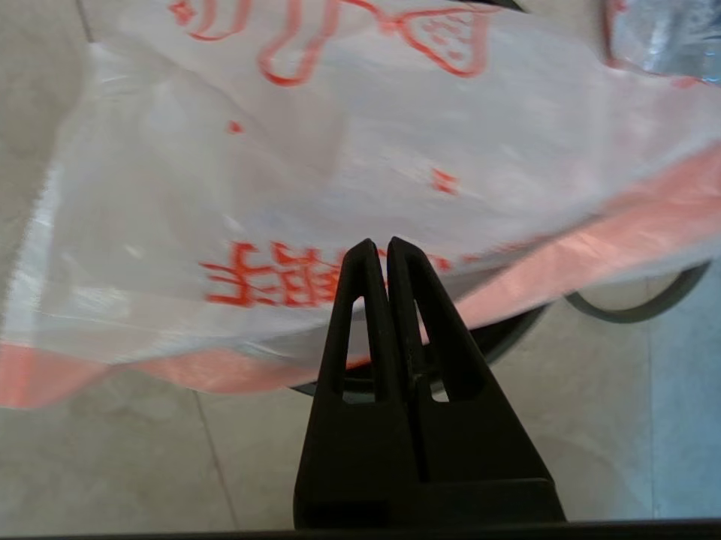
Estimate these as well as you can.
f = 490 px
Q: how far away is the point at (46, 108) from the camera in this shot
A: 0.450 m
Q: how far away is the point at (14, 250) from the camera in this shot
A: 0.478 m
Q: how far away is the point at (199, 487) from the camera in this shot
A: 0.578 m
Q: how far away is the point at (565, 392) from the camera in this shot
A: 0.677 m
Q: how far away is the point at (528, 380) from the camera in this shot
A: 0.658 m
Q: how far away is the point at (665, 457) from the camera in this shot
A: 0.752 m
